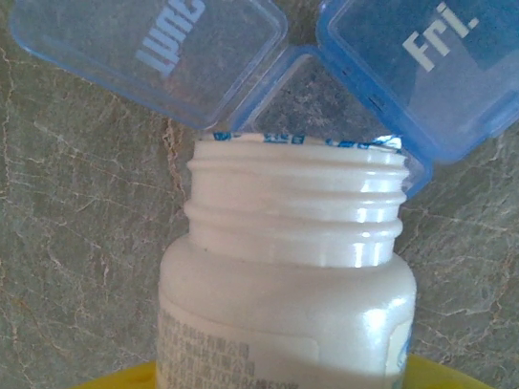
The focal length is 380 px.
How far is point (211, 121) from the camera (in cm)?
10.3
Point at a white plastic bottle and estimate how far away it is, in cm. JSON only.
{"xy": [287, 315], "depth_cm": 5.2}
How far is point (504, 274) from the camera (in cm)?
10.7
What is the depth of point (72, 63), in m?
0.102
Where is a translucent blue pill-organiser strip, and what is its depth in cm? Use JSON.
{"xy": [424, 66], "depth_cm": 7.0}
